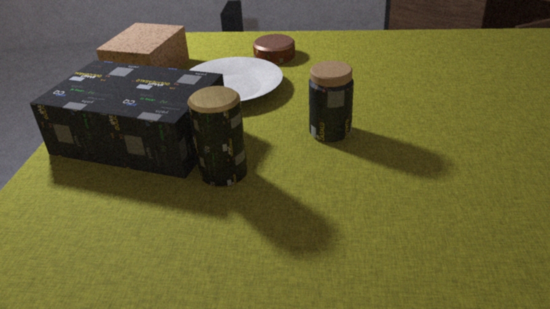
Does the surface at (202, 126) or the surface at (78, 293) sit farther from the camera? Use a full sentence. Of the surface at (202, 126) and the surface at (78, 293), the one sitting further away is the surface at (202, 126).
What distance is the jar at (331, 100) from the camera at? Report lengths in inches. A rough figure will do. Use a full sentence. As far as I can tell, the jar at (331, 100) is 27 in from the camera.
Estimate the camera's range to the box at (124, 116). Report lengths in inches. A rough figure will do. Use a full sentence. The image puts the box at (124, 116) at a depth of 26 in.
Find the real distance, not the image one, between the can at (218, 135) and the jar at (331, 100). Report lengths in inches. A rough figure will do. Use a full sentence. Measured in 3D, the distance from the can at (218, 135) to the jar at (331, 100) is 7 in.
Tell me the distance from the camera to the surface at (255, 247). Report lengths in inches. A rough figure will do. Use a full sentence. Measured from the camera, the surface at (255, 247) is 22 in away.
